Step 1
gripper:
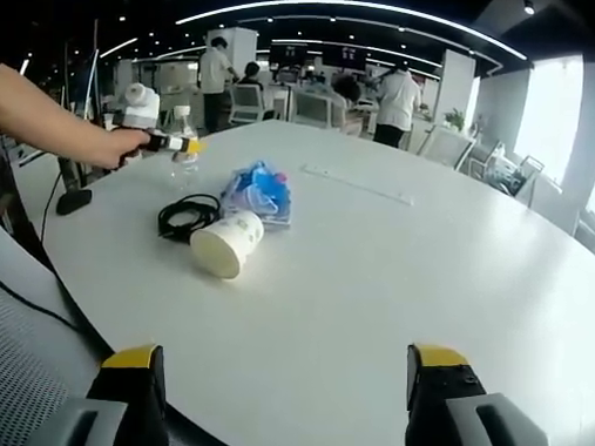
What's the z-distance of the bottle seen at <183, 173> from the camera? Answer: 47.3 centimetres
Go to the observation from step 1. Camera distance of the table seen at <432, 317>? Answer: 27.7 centimetres
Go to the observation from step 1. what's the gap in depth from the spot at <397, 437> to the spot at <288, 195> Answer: 31.3 centimetres
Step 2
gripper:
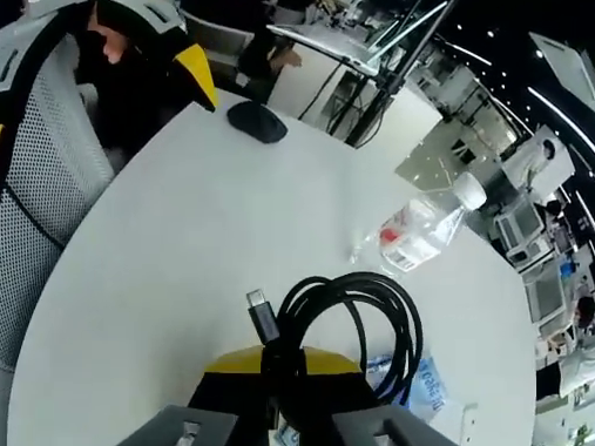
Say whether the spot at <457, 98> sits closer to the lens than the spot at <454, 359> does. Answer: nope
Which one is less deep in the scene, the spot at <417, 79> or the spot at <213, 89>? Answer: the spot at <213, 89>
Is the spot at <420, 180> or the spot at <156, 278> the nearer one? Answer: the spot at <156, 278>
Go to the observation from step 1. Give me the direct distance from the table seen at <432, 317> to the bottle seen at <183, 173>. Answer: 51.2 centimetres
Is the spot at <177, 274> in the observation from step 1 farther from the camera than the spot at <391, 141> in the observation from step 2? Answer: nope
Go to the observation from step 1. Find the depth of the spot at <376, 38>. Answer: 441.9 centimetres
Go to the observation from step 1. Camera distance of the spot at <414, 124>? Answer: 267.6 centimetres
